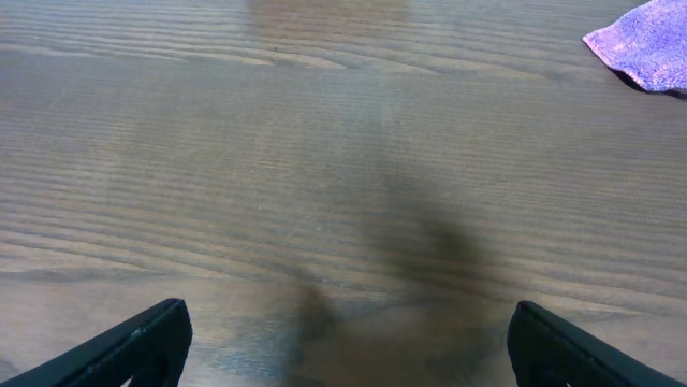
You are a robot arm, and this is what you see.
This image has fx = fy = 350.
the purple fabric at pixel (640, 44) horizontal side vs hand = right
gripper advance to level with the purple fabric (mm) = 234
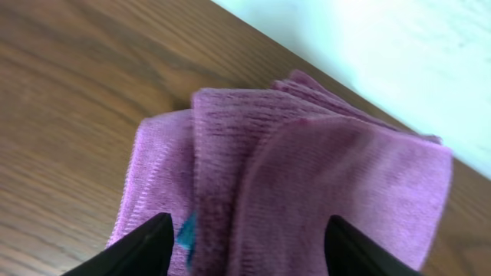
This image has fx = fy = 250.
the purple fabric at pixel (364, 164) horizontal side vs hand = right
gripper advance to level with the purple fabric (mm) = 38
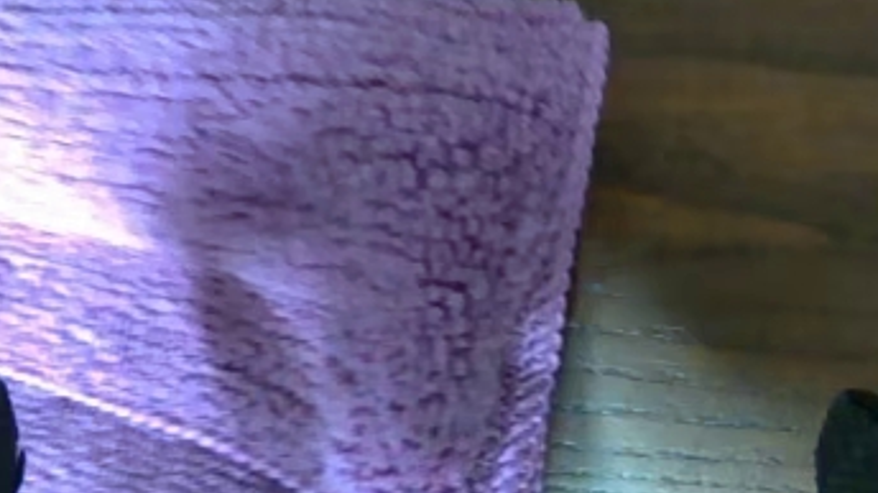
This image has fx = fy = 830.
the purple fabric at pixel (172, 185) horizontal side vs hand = left
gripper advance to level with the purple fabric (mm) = 25
